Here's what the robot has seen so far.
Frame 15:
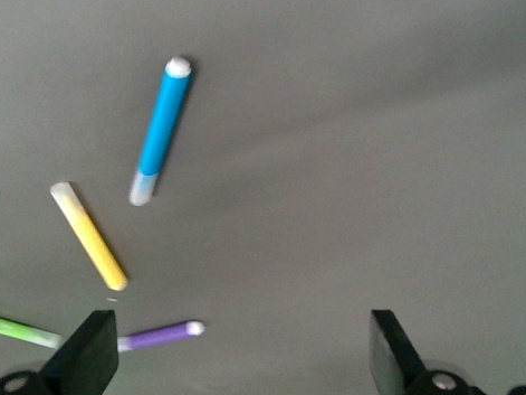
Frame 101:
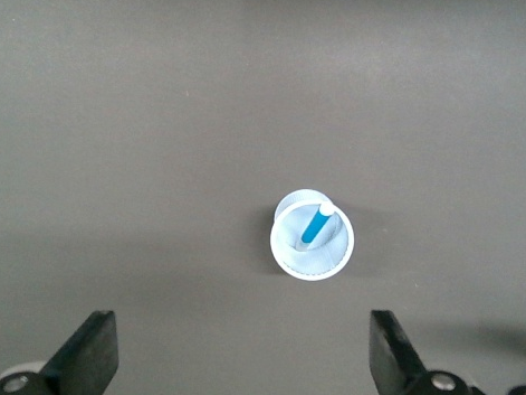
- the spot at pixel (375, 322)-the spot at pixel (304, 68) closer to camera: spot at pixel (375, 322)
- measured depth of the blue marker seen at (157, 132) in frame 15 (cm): 29.5
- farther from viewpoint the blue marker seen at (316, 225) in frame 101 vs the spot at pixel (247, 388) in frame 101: spot at pixel (247, 388) in frame 101
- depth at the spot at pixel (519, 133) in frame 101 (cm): 54.1
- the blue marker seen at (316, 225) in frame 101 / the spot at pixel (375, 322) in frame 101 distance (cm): 37.4
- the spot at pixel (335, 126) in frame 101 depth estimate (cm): 54.7
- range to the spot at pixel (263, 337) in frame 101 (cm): 60.1
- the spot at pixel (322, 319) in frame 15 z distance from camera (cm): 44.4
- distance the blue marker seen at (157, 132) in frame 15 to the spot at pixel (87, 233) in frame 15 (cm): 13.7
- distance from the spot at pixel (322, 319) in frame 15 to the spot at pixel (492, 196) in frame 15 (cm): 20.7
